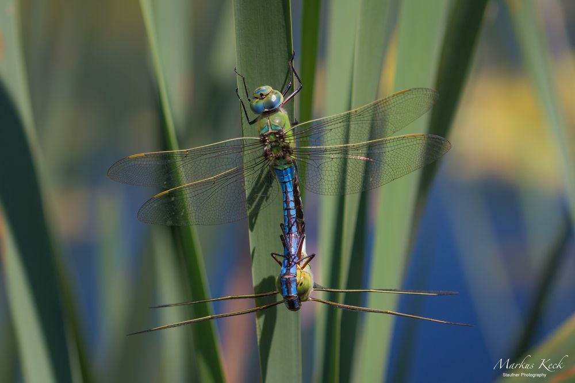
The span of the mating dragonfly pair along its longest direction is 0.10 m.
